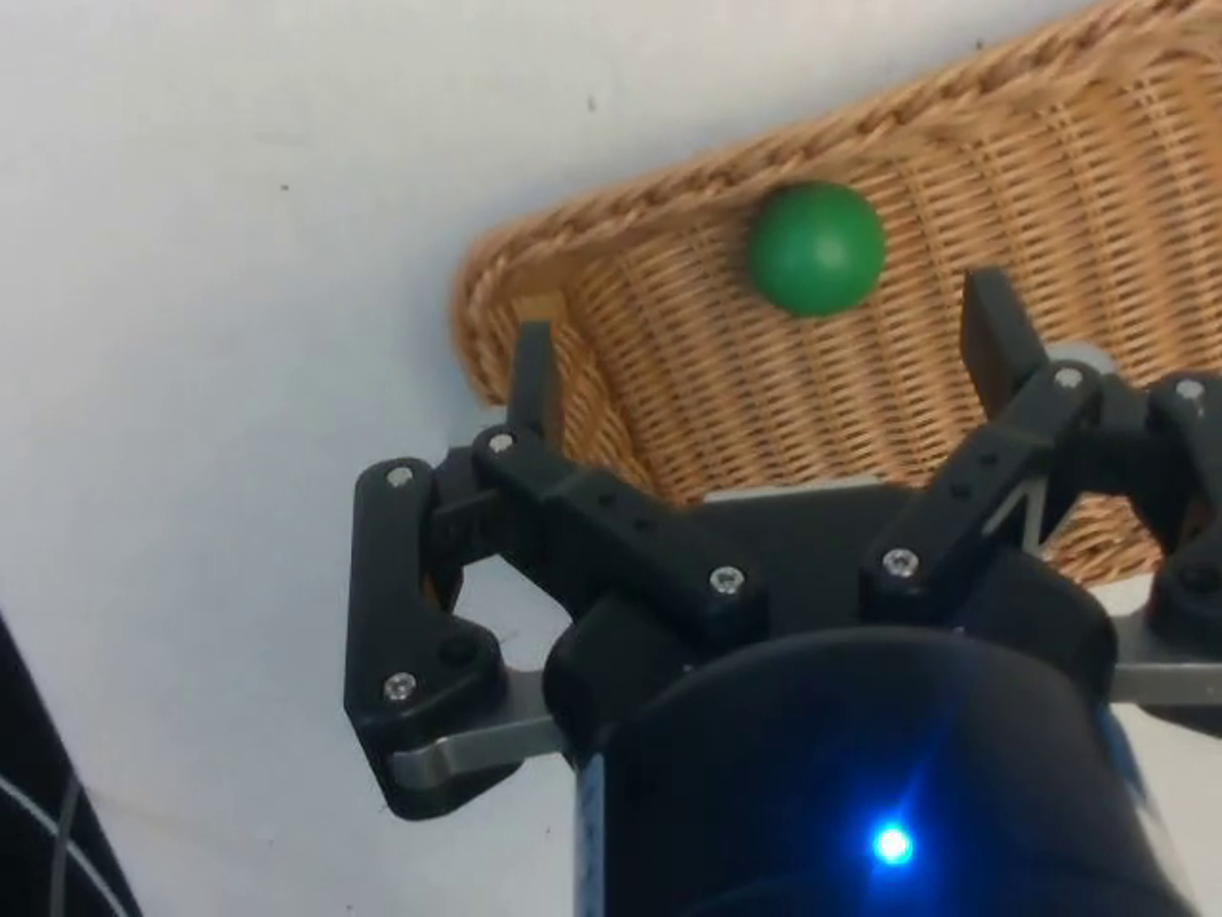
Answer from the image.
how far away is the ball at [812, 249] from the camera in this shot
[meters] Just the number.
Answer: 0.360
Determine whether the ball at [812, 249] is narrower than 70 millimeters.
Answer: yes
